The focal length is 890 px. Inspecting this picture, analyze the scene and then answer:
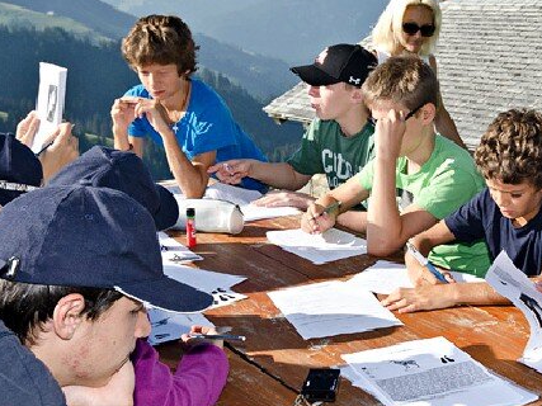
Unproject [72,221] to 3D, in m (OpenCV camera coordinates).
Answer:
(-0.44, 0.04, 2.14)

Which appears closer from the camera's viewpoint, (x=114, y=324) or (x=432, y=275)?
(x=114, y=324)

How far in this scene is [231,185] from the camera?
5862 mm

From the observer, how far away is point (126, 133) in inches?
222

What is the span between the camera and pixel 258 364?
3166 mm

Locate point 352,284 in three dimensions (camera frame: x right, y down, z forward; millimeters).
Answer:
(358, 356, 3917)

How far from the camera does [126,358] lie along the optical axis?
7.30ft

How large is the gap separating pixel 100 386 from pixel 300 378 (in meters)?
0.95

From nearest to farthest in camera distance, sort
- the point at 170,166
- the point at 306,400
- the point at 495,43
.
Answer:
the point at 306,400 < the point at 170,166 < the point at 495,43

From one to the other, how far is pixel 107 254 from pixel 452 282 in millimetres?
1945

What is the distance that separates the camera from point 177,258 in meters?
4.39

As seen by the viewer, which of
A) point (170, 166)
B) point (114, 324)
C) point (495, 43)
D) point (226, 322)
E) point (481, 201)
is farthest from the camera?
point (495, 43)

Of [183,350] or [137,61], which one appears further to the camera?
[137,61]

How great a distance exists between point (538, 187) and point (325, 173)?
2.28 metres

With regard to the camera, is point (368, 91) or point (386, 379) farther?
point (368, 91)

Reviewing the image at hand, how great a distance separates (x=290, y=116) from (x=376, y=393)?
1873 cm

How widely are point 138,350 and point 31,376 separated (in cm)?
101

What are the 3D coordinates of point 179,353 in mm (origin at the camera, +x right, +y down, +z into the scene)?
(-307, 518, 3251)

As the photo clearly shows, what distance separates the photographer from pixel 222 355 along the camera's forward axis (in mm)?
2975

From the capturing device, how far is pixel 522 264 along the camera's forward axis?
401 centimetres

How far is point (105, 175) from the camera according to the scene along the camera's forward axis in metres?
3.29

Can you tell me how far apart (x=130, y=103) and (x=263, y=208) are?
105cm

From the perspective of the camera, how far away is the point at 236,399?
2.93 m
